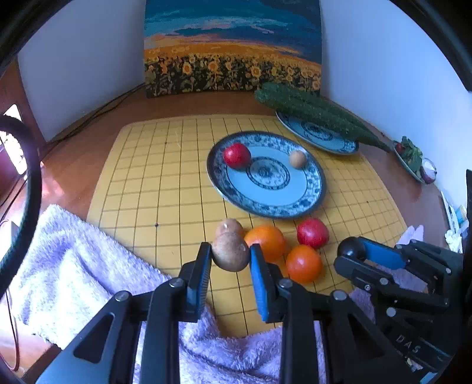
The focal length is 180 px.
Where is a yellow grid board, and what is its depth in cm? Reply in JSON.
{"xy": [153, 177], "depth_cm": 20.5}
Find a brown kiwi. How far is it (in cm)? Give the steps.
Pixel: (230, 251)
Edges: (227, 231), (234, 271)
Span in the image = sqrt((234 - 227)^2 + (271 - 231)^2) = 41 px
Physical span ≈ 2.6 cm
Distance from the camera = focal length * physical span / span in the image = 180 * 2.6 / 41 = 11.4 cm
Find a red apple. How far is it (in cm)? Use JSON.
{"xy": [313, 232], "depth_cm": 14.8}
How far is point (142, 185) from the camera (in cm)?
19.7
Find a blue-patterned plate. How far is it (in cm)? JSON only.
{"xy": [265, 201], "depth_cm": 19.1}
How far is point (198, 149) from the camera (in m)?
0.240
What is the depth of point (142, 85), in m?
0.376
